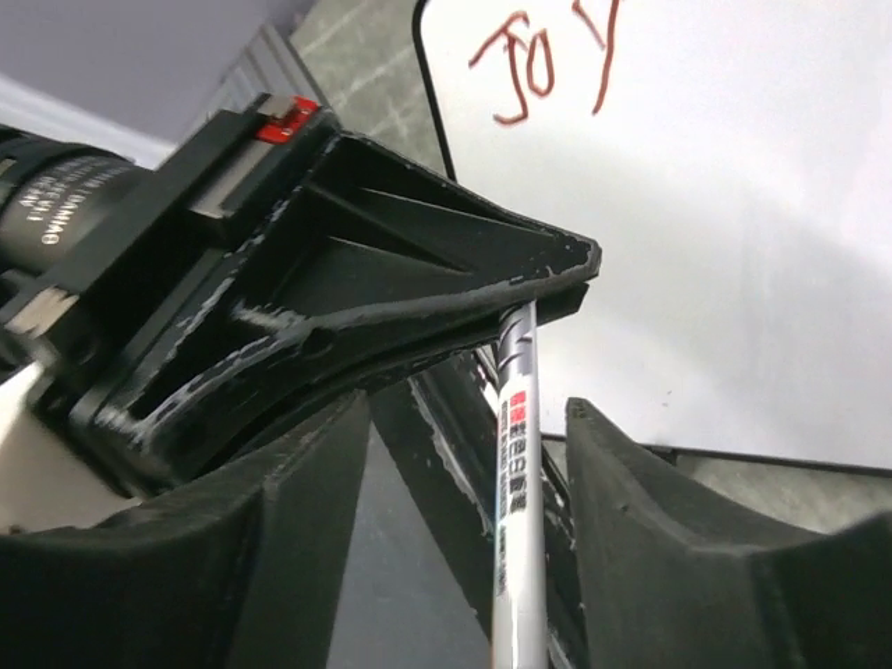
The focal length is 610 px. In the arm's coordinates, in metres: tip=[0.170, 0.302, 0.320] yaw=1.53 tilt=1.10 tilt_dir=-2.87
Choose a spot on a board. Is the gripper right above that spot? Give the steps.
Board: pixel (799, 152)
Where the gripper would land: (697, 415)
Offset right in the picture ~ 0.069 m
Offset up in the picture ~ 0.119 m
Picture right, in the arm's axes = (cos(yaw), sin(yaw)) = (cos(1.53), sin(1.53)) = (0.041, 0.999)
Picture up, in the arm's axes = (-sin(yaw), cos(yaw)) = (-0.999, 0.041)
Move = offset right * picture right + offset up * picture up = 0.069 * (0.041, 0.999) + 0.119 * (-0.999, 0.041) = (-0.116, 0.074) m
New position = tip + move = (0.170, 0.302) + (-0.116, 0.074) = (0.054, 0.376) m
Distance to move = sqrt((-0.116)**2 + 0.074**2) = 0.138 m
Lined up (within 0.02 m)? 0.138 >= 0.02, so no
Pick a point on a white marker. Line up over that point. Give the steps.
White marker: pixel (519, 572)
Where the gripper would land: (697, 415)
Offset right in the picture ~ 0.026 m (measured parallel to the ground, though from here the point appears left of the landing spot)
Offset up in the picture ~ -0.031 m
Picture right, in the arm's axes = (cos(yaw), sin(yaw)) = (cos(1.53), sin(1.53)) = (0.041, 0.999)
Picture up, in the arm's axes = (-sin(yaw), cos(yaw)) = (-0.999, 0.041)
Move = offset right * picture right + offset up * picture up = 0.026 * (0.041, 0.999) + (-0.031) * (-0.999, 0.041) = (0.032, 0.025) m
New position = tip + move = (0.170, 0.302) + (0.032, 0.025) = (0.202, 0.327) m
Distance to move = sqrt(0.032**2 + 0.025**2) = 0.041 m
Lined up to begin with (within 0.02 m)? 0.041 >= 0.02, so no
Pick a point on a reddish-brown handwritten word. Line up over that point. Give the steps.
Reddish-brown handwritten word: pixel (514, 45)
Where the gripper would land: (697, 415)
Offset right in the picture ~ -0.057 m
Offset up in the picture ~ 0.193 m
Picture right, in the arm's axes = (cos(yaw), sin(yaw)) = (cos(1.53), sin(1.53)) = (0.041, 0.999)
Picture up, in the arm's axes = (-sin(yaw), cos(yaw)) = (-0.999, 0.041)
Move = offset right * picture right + offset up * picture up = -0.057 * (0.041, 0.999) + 0.193 * (-0.999, 0.041) = (-0.195, -0.049) m
New position = tip + move = (0.170, 0.302) + (-0.195, -0.049) = (-0.025, 0.253) m
Distance to move = sqrt((-0.195)**2 + (-0.049)**2) = 0.201 m
Lined up to begin with (within 0.02 m)? 0.201 >= 0.02, so no
